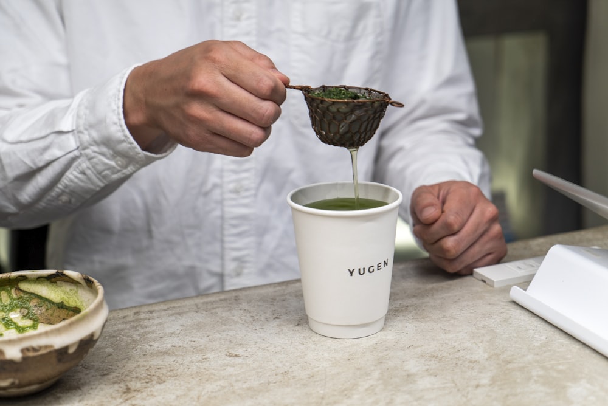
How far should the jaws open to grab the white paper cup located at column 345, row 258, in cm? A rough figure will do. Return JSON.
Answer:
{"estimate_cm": 7}
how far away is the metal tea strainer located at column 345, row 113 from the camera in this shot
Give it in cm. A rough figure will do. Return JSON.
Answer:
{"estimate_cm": 73}
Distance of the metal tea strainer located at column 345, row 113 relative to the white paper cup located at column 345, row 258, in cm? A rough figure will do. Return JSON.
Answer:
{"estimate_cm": 11}
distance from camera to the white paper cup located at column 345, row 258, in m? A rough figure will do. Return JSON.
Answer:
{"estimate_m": 0.72}
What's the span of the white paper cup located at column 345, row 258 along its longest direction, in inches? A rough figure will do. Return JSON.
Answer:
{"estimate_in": 5}
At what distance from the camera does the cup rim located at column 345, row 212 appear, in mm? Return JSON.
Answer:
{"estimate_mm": 701}
